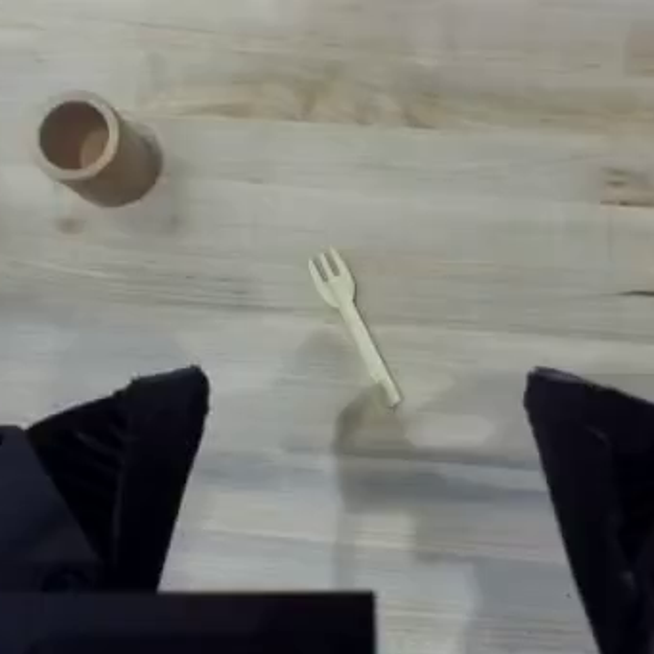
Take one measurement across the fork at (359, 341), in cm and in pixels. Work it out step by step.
Real size ≈ 11.1 cm
Endpoints: (322, 254), (387, 405)
Size in pixels = √((387 - 322)² + (405 - 254)²) = 164 px
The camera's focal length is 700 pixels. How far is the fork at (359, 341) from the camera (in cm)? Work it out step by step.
Distance = focal length · real size / size in pixels = 700 · 11.1 / 164 = 47.4 cm
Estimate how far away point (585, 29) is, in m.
0.48
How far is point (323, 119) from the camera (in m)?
0.48
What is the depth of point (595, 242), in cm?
46.7
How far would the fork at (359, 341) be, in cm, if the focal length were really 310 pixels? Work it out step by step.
Distance = focal length · real size / size in pixels = 310 · 11.1 / 164 = 21.0 cm
